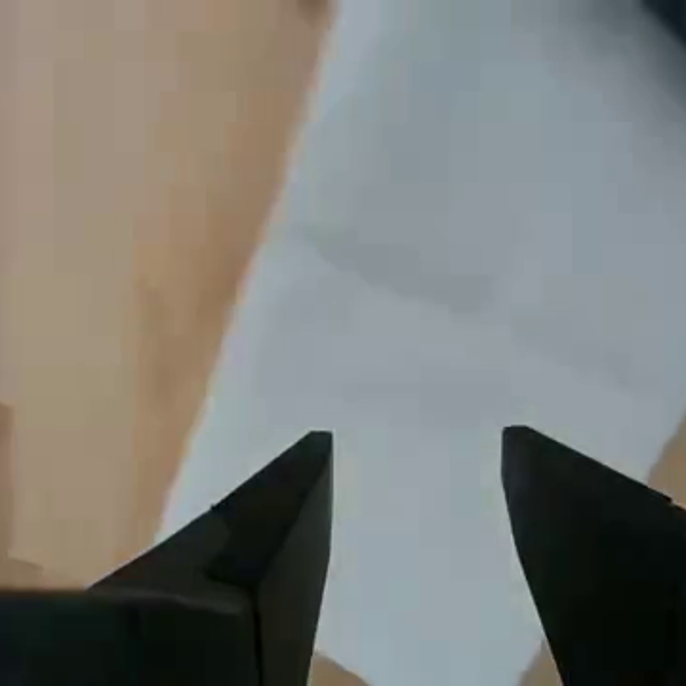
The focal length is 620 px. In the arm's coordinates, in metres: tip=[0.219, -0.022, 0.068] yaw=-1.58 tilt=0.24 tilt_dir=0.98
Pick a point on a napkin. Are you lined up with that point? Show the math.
Napkin: at (511, 286)
Going straight down, the gripper lands at: (451, 354)
Error right in the image ≈ 0.017 m
Error up in the image ≈ 0.021 m
Image right, in the arm's axes = (cos(yaw), sin(yaw)) = (cos(-1.58), sin(-1.58)) = (-0.009, -1.000)
Image up, in the arm's axes = (-sin(yaw), cos(yaw)) = (1.000, -0.009)
Move = error right × image right + error up × image up = 0.017 × (-0.009, -1.000) + 0.021 × (1.000, -0.009) = (0.021, -0.017) m
New position = tip + move = (0.219, -0.022) + (0.021, -0.017) = (0.240, -0.039) m
Length of the move = √(0.021² + (-0.017)²) = 0.027 m
Lined up (within 0.02 m)? 0.027 ≥ 0.02, so no
